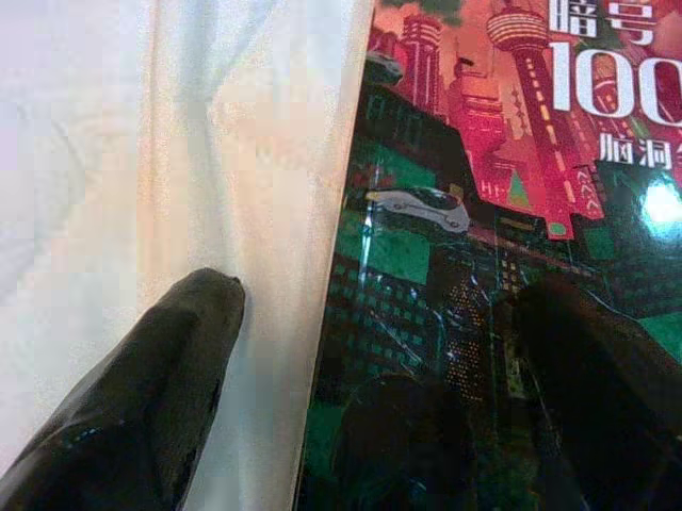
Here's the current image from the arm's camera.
**How far back from the lens is the surface at column 35, row 21 in cm?**
12.2 cm

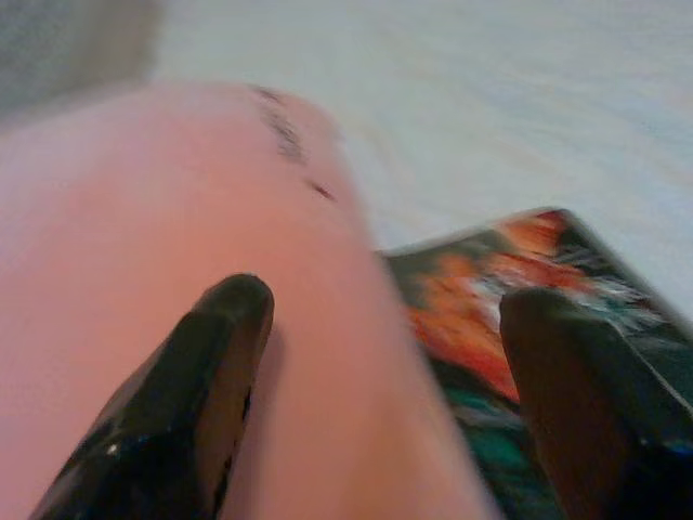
**How far back from the lens is the book at column 463, row 309 in cm?**
23.6 cm

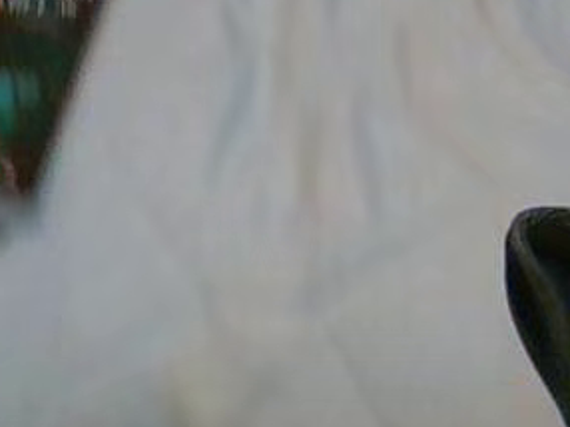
**How far back from the lens is the surface at column 142, row 344 in cm?**
24.9 cm

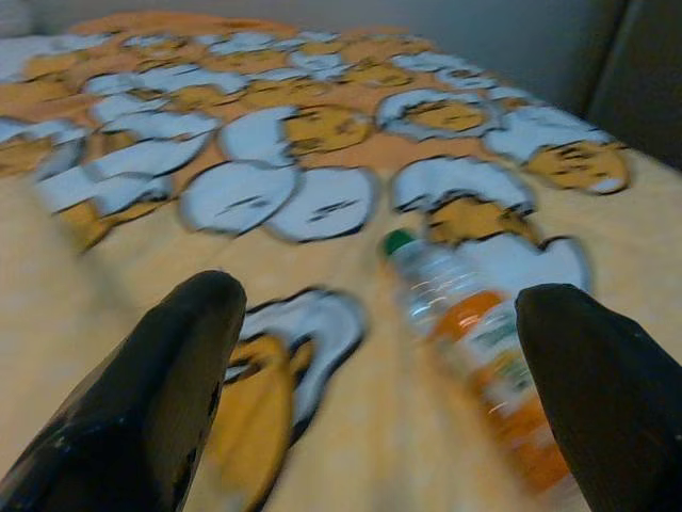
**How far back from the lens is the plastic bottle at column 468, row 320 in cm?**
22.5 cm

